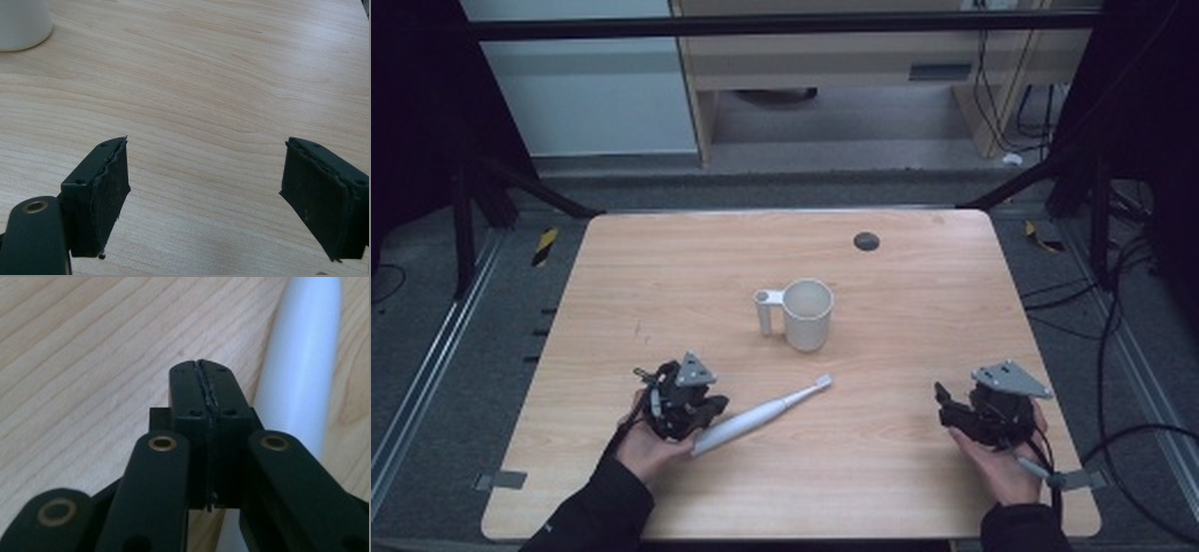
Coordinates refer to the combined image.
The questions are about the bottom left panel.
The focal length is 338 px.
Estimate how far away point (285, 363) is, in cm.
12.4
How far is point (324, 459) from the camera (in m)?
0.124
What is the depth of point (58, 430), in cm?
12.7
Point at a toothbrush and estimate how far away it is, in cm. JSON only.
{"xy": [303, 340], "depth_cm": 12.5}
